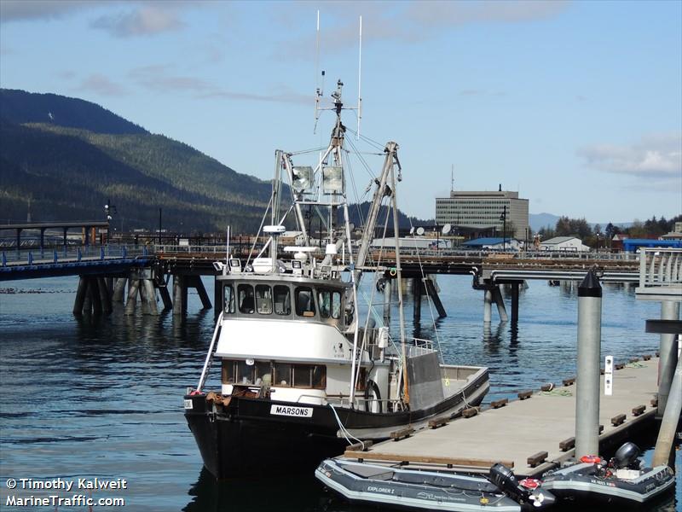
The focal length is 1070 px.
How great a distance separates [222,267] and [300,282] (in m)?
3.54

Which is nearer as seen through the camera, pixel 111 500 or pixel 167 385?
pixel 111 500

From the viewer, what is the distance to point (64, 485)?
31234 millimetres

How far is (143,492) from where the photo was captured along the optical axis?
101 ft

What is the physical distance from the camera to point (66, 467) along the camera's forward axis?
33.5 m

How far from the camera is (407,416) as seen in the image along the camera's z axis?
35188 mm

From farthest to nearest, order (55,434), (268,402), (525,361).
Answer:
(525,361), (55,434), (268,402)

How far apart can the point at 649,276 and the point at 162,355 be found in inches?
1518

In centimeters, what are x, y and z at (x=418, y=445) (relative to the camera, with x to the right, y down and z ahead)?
(229, 560, 3167)

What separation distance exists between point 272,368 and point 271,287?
2.50 metres

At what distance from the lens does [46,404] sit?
148 ft

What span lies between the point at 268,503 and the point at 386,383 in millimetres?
7081

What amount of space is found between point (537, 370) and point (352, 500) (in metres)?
33.9

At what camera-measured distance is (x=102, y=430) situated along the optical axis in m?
39.5

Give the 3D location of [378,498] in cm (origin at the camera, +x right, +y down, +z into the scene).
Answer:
(98, 628, 2764)

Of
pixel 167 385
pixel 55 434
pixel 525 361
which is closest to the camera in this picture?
pixel 55 434

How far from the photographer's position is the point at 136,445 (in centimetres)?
3691

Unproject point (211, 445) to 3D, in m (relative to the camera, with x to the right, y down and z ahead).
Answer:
(-3.78, 5.55, 31.27)

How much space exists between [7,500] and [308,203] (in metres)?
13.2

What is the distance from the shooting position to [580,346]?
95.0 feet

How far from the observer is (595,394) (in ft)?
95.3

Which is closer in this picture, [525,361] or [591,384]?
[591,384]

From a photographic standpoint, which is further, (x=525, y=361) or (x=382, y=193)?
(x=525, y=361)
